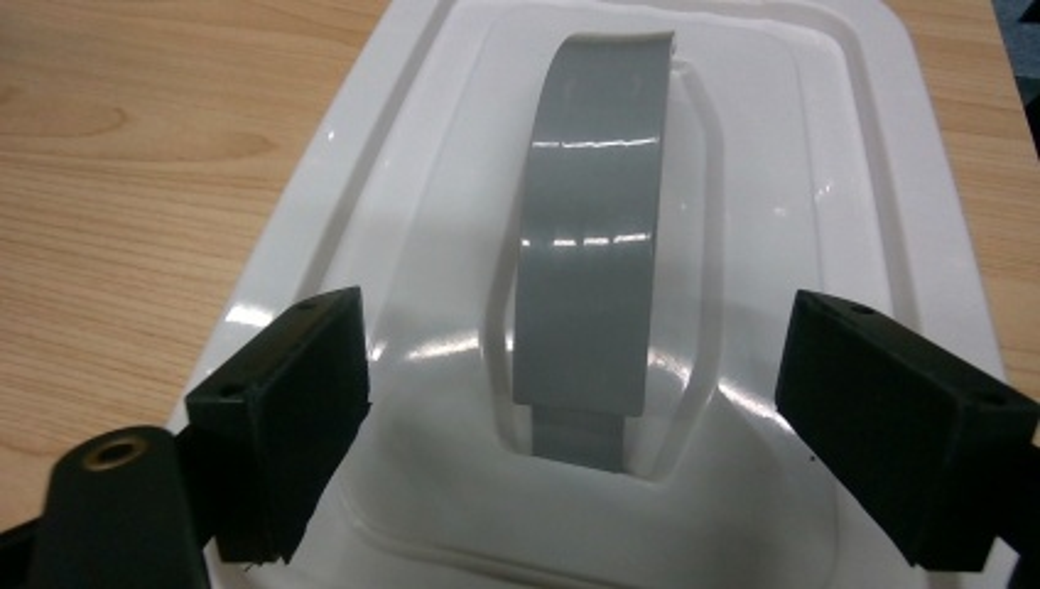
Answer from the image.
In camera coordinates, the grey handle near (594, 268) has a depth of 3.7 inches.
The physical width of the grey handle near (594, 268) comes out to 0.9 inches.
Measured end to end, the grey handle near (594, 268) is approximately 3.5 inches.
